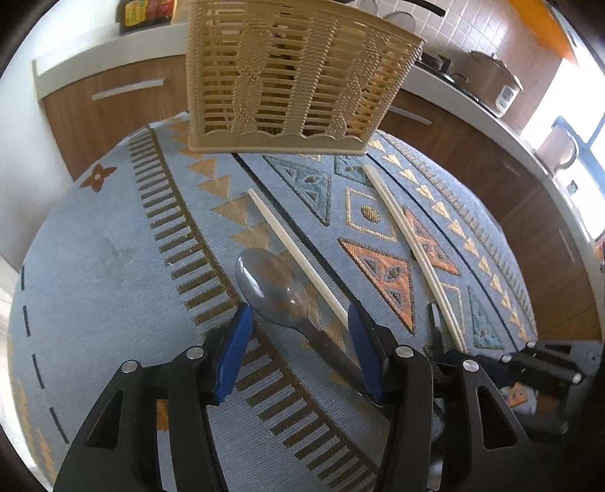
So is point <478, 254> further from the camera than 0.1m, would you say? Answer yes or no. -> Yes.
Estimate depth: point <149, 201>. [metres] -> 0.145m.
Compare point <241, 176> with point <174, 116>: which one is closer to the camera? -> Point <241, 176>.
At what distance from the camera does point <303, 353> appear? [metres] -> 0.121m.
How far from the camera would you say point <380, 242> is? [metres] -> 0.174m.
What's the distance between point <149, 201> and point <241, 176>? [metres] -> 0.076m.
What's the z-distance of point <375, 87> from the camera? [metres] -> 0.155m.
